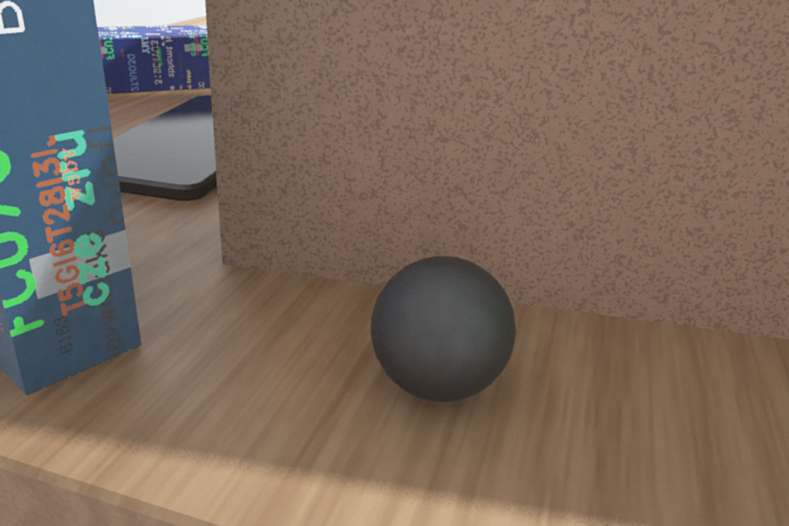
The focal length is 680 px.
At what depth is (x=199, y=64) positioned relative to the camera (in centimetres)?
49.8

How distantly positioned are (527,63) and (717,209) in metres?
0.08

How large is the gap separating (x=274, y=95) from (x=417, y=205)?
6.4cm

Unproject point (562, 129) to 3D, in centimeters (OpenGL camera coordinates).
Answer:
(5.6, 4.5, -22.5)

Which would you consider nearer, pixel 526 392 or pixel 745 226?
pixel 526 392

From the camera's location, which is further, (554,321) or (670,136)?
(554,321)

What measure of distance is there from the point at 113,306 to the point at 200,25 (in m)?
0.38

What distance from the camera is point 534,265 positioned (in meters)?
0.25

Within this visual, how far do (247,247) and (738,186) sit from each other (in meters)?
0.18

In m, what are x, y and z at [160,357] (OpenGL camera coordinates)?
(-0.074, -0.030, -0.215)

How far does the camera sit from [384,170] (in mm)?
242

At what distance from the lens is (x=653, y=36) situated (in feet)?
0.68

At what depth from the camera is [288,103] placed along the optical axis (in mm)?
236

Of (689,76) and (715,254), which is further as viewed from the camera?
(715,254)

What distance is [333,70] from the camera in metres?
0.23

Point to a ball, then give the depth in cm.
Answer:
(443, 329), 17.9 cm

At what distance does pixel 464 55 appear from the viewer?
21.9 cm

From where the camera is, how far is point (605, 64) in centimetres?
21.4
